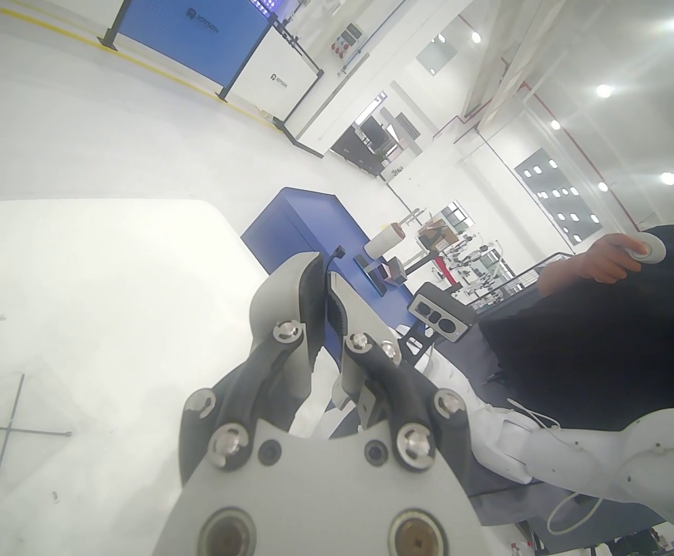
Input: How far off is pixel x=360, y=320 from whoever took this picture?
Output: That's 10.1 cm.
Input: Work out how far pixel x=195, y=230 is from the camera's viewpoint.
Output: 57.5 cm from the camera.
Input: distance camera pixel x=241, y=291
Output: Depth: 57.0 cm.
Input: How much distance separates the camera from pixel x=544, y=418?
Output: Pixel x=544, y=418 sits about 40.9 cm away.
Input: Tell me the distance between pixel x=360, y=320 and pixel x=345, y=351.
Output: About 1.6 cm, straight-line.
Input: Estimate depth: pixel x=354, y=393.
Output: About 9.3 cm from the camera.
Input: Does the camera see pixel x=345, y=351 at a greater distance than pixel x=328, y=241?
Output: nope
